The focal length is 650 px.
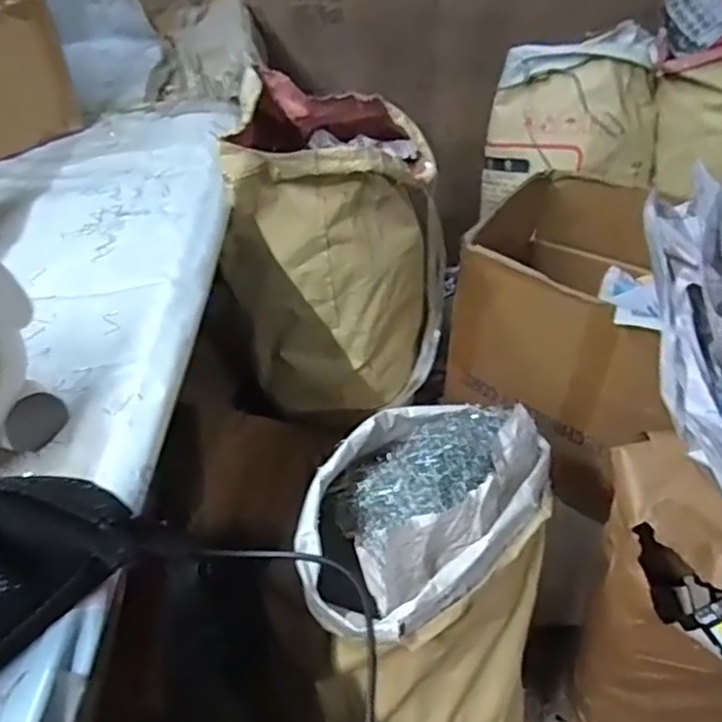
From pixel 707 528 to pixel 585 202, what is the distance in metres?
0.680

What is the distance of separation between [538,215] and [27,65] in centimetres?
89.7

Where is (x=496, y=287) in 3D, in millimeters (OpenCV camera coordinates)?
(212, -114, 1043)

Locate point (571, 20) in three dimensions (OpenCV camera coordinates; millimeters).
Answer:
(422, -683, 1388)

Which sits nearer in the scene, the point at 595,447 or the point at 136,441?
the point at 136,441

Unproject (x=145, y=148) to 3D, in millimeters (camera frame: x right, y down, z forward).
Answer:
(-326, -320, 987)

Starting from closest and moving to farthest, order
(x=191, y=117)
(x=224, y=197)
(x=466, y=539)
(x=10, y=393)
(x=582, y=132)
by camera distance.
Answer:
1. (x=10, y=393)
2. (x=466, y=539)
3. (x=224, y=197)
4. (x=191, y=117)
5. (x=582, y=132)

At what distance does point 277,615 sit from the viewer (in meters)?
0.800

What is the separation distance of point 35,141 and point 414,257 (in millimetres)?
620

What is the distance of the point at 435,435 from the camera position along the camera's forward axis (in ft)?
2.723

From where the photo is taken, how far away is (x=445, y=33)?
1388 millimetres

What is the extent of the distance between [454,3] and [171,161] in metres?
0.740

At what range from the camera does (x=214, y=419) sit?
106.7 centimetres

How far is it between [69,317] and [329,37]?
0.966 metres

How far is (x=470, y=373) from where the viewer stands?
46.74 inches

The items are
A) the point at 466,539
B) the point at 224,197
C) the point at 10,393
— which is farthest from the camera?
the point at 224,197

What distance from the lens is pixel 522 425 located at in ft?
2.682

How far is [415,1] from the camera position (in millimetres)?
1346

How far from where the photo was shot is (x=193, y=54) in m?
1.179

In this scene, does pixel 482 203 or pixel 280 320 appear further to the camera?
pixel 482 203

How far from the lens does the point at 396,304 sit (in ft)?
3.612

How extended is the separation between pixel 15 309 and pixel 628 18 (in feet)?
4.423

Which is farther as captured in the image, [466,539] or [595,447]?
[595,447]
